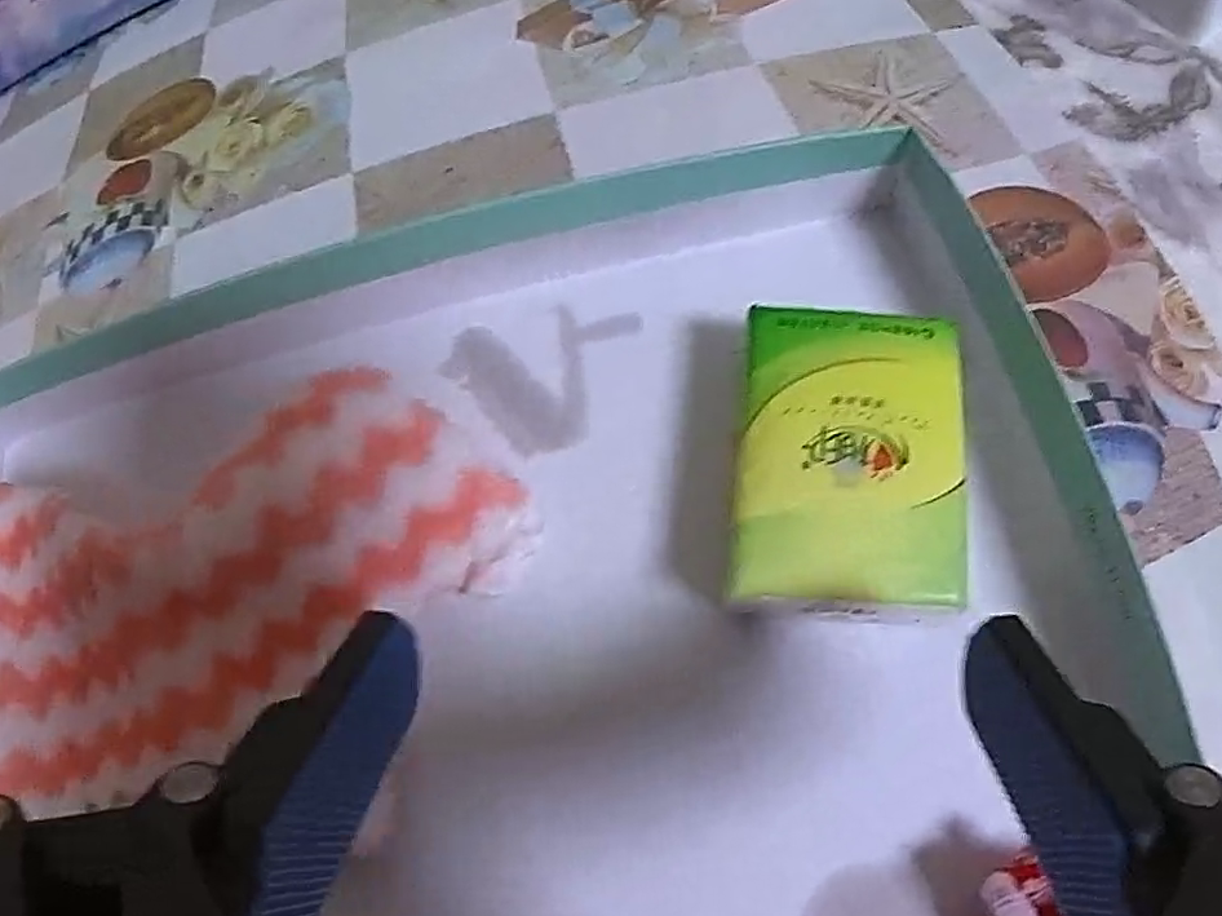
The width across the small yellow-green carton works out to 1.8 inches.
From the viewpoint of this photo, the small yellow-green carton is 6.0 inches away.
